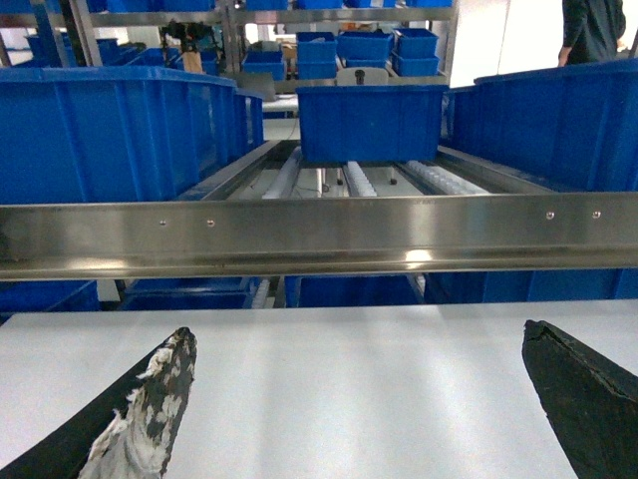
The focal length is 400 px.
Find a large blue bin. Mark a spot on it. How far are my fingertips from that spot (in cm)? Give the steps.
Where the fingertips would meet: pixel (362, 338), depth ~ 10.0 cm
Large blue bin: pixel (351, 124), depth ~ 92.3 cm
Forward = object depth - fingertip depth = 92.3 - 10.0 = 82.3 cm
Right of the fingertips ~ 4.6 cm
Down from the fingertips ~ -30.5 cm
Straight-line distance = sqrt(forward**2 + right**2 + down**2) = sqrt(82.3**2 + 4.6**2 + (-30.5)**2) = 87.9 cm
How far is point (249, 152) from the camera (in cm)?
102.1
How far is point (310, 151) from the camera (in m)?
0.951
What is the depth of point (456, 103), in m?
1.016
